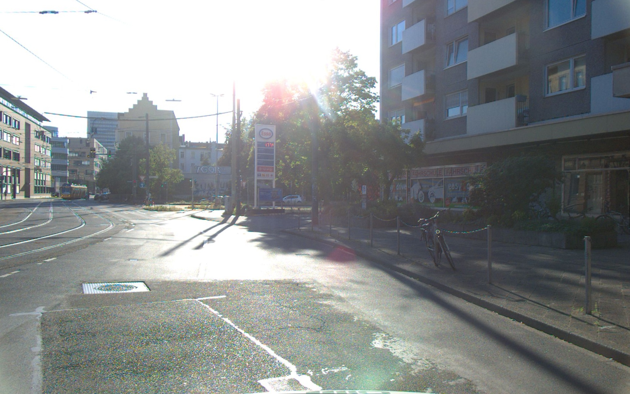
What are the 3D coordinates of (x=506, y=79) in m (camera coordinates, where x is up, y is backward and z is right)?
(5.42, -26.41, 9.29)

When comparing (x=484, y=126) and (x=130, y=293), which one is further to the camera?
(x=484, y=126)

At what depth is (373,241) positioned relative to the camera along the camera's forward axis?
17.5 metres

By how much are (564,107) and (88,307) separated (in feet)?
67.8

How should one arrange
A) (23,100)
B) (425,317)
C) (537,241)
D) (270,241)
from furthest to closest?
(23,100) > (270,241) > (537,241) > (425,317)

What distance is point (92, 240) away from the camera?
17388mm

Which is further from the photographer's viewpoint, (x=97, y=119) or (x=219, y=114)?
(x=219, y=114)

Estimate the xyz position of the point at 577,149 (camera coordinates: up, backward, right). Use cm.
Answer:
(170, -2142, 1041)

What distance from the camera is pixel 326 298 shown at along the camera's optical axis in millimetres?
8095

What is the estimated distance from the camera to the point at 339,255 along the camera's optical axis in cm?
1445

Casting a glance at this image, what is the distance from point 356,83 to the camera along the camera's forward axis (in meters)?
55.7

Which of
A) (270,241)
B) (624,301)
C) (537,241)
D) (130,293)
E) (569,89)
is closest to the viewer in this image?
(624,301)

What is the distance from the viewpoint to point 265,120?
176ft

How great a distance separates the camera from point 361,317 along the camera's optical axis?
22.3 feet

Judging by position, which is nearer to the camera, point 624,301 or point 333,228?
point 624,301

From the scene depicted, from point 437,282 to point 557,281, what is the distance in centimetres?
205

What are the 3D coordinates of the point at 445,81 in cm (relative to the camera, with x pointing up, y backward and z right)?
(609, -3010, 714)

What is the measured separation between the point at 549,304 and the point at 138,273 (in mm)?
7328

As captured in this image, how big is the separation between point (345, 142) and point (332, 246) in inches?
472

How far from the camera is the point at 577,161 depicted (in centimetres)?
2144

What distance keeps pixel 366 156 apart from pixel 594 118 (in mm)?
11932

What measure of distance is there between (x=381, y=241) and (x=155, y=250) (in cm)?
711

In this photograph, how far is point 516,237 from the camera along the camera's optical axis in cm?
1580
